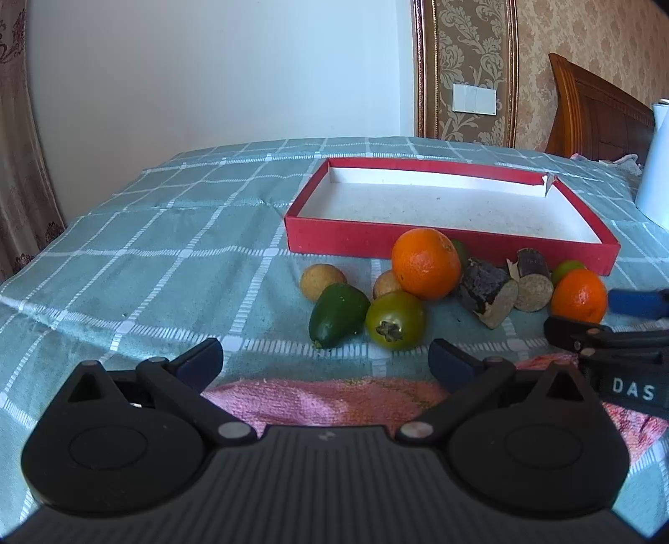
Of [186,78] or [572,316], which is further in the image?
[186,78]

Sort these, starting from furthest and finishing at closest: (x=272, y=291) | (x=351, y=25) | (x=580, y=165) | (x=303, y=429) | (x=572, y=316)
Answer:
(x=351, y=25), (x=580, y=165), (x=272, y=291), (x=572, y=316), (x=303, y=429)

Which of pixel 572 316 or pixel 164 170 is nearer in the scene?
pixel 572 316

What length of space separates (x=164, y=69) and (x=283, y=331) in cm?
89.8

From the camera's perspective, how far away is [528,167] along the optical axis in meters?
0.484

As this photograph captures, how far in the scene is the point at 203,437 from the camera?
0.060 m

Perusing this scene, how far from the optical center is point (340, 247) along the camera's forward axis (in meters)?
0.251

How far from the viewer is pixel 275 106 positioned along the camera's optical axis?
81.5 centimetres

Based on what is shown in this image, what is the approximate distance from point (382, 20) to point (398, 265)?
35.91 inches

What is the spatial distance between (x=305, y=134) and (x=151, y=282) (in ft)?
2.474

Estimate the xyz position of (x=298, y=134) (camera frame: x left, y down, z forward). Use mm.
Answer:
(80, -389, 870)

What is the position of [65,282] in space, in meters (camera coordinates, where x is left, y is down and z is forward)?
(0.277, 0.019, 0.244)

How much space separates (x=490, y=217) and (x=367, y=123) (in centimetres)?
69.4

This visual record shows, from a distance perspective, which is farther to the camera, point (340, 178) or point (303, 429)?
point (340, 178)

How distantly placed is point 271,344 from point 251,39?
869 mm

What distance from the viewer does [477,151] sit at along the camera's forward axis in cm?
55.7

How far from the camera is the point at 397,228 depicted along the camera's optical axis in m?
0.226

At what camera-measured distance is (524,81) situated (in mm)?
815

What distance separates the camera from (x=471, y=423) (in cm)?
5.8

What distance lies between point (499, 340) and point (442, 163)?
0.885ft

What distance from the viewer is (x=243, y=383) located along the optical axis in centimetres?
13.9

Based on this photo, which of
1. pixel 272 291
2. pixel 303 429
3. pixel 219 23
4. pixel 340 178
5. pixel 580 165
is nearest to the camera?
pixel 303 429

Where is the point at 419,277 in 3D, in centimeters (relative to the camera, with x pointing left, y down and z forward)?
(-5.1, 0.7, 16.5)
